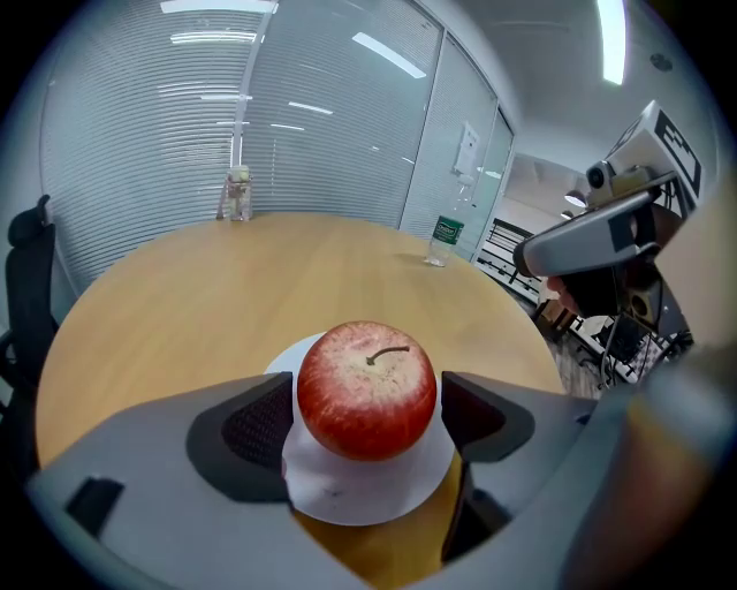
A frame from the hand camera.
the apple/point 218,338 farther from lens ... point 218,338
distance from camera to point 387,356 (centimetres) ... 6.9
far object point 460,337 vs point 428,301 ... point 428,301
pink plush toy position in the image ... not in frame
